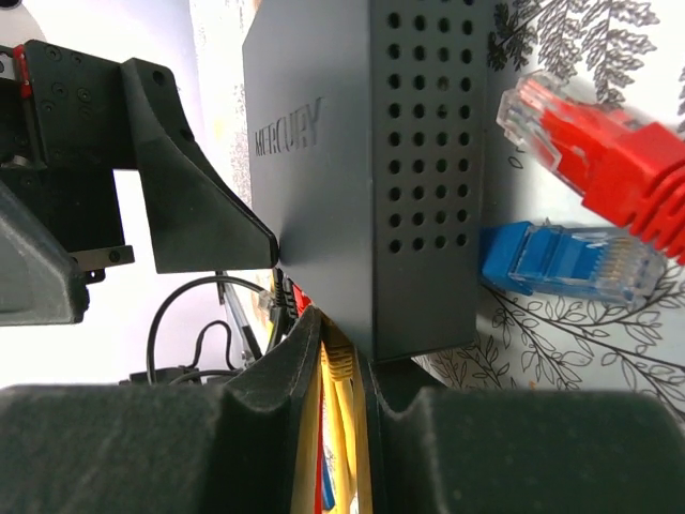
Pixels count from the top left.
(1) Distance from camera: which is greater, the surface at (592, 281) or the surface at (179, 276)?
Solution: I'd go with the surface at (179, 276).
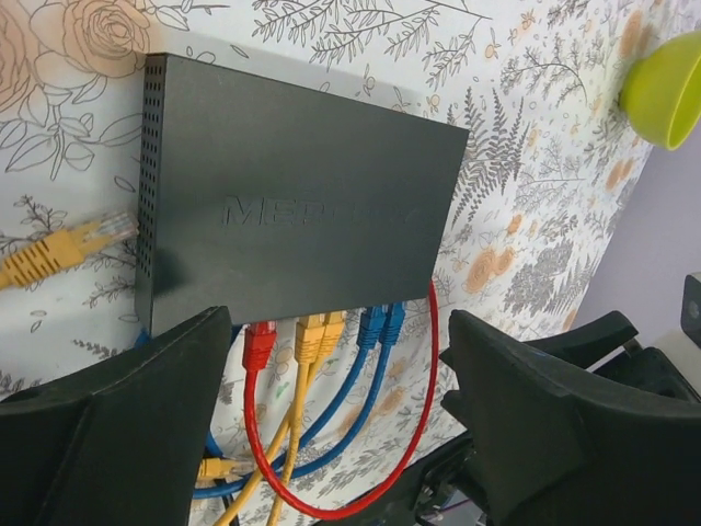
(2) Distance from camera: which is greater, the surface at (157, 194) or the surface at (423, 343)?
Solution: I'd go with the surface at (423, 343).
